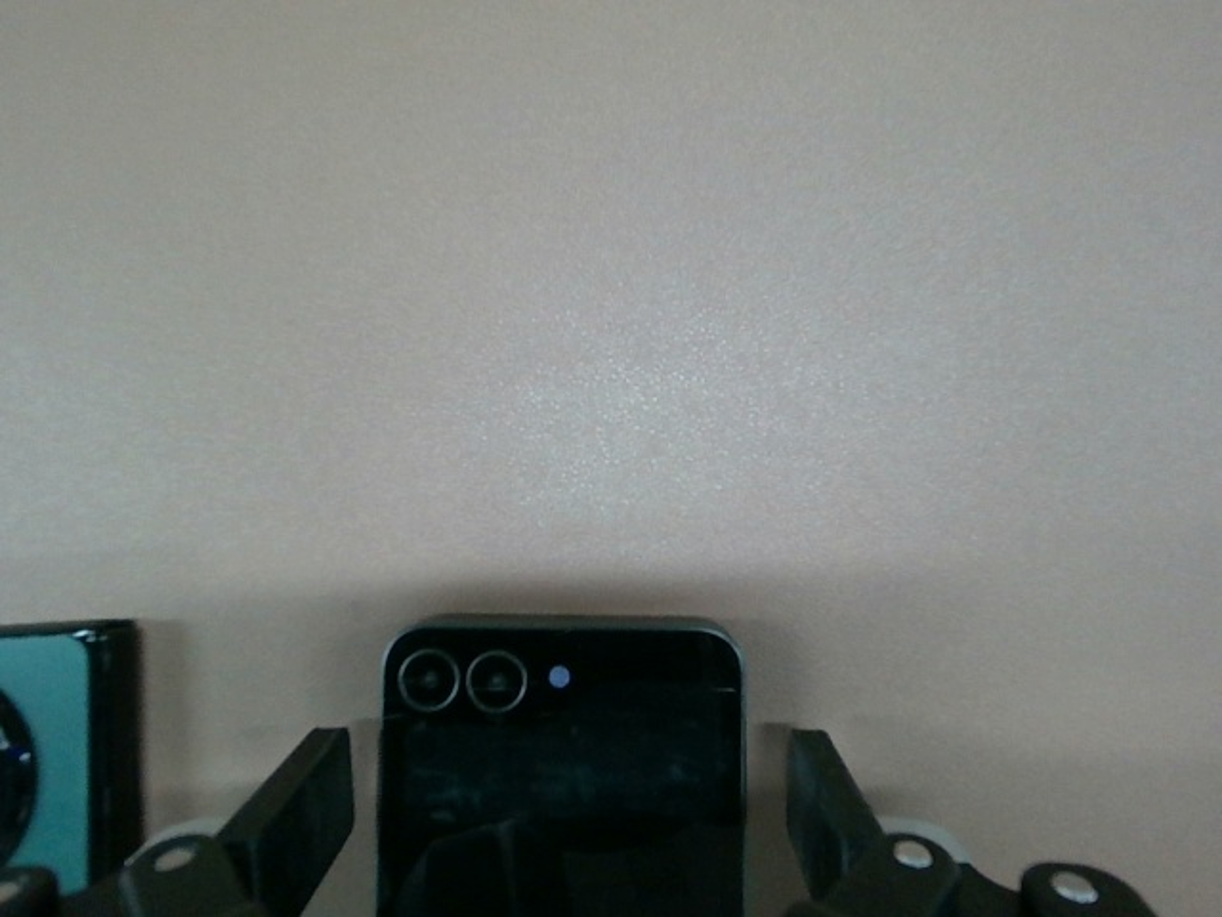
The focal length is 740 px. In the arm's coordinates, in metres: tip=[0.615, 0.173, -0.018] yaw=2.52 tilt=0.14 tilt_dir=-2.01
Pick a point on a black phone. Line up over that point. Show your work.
Black phone: pixel (562, 763)
Where the gripper would land: (570, 746)
Offset right in the image ≈ 0.001 m
Offset up in the image ≈ 0.004 m
Image right, in the arm's axes = (cos(yaw), sin(yaw)) = (cos(2.52), sin(2.52)) = (-0.813, 0.582)
Image up, in the arm's axes = (-sin(yaw), cos(yaw)) = (-0.582, -0.813)
Move = offset right · image right + offset up · image up = 0.001 · (-0.813, 0.582) + 0.004 · (-0.582, -0.813) = (-0.003, -0.003) m
Target = tip + move = (0.615, 0.173) + (-0.003, -0.003) = (0.612, 0.170) m
Distance to move = √((-0.003)² + (-0.003)²) = 0.004 m
Lined up before moving (within 0.02 m)? 0.004 < 0.02, so yes
